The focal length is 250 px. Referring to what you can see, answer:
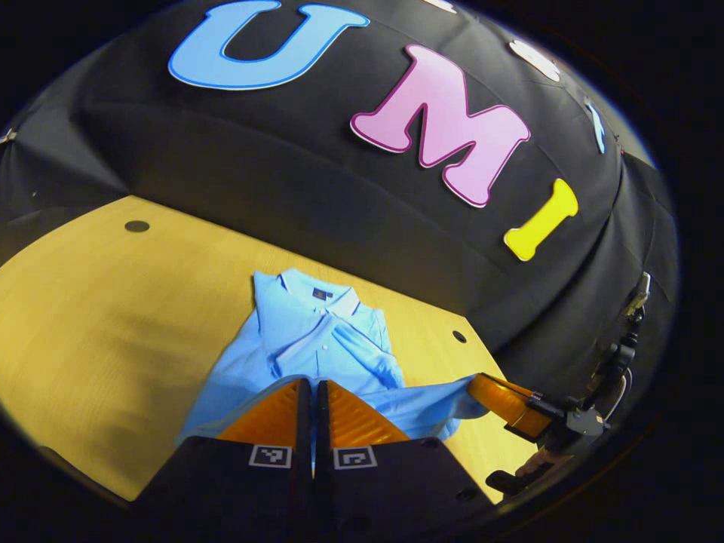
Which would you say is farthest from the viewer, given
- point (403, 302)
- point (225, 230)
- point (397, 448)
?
point (403, 302)

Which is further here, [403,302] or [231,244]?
[403,302]

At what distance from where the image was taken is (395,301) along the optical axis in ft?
1.949

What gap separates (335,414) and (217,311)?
10.33 inches

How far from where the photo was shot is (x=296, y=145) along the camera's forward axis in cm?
35.1

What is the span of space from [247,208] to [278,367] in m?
0.355

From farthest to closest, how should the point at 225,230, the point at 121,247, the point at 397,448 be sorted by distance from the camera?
the point at 225,230, the point at 121,247, the point at 397,448

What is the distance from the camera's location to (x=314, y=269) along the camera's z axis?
1.719ft

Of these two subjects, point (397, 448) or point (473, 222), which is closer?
point (397, 448)

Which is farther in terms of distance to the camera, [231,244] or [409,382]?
[231,244]

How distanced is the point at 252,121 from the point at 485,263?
64.6 centimetres

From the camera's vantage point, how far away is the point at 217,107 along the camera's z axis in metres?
0.262

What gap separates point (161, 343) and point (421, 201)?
0.503 meters

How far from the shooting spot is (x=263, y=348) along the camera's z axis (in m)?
0.270

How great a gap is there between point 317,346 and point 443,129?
0.471 meters

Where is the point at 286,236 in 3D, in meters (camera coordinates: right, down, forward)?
(-0.158, -0.086, 0.498)

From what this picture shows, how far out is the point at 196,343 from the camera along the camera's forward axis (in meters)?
0.223

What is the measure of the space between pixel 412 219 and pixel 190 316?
444mm

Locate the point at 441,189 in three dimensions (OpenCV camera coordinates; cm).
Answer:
(16.5, -18.4, 44.7)

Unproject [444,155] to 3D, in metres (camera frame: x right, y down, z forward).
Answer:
(0.165, -0.246, 0.395)

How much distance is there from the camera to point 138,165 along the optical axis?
0.971ft

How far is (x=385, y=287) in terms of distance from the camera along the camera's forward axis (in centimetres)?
62.8

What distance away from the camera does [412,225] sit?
0.501 m
